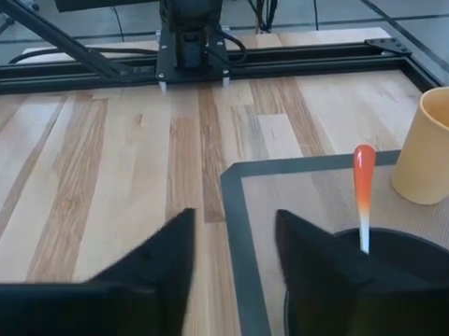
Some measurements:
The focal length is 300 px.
From this vantage point, how far off is the orange-red utensil at (364, 190)? Answer in cm.
23 centimeters.
What is the lateral distance, with direction, from the gripper tips to the orange-red utensil at (364, 190)? Answer in cm.
Right: 11 centimeters.
